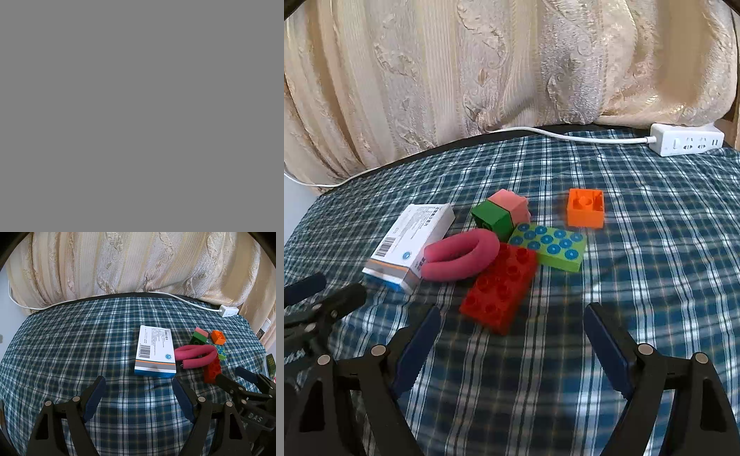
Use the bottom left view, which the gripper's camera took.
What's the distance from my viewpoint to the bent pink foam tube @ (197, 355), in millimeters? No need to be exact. 165
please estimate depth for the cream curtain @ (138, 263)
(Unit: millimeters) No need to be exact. 271
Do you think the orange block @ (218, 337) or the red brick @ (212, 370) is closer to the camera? red brick
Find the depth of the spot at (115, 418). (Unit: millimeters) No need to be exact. 121
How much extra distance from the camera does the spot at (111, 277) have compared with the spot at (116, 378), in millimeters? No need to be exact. 151
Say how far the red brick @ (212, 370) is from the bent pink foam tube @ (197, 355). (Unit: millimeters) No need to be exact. 41
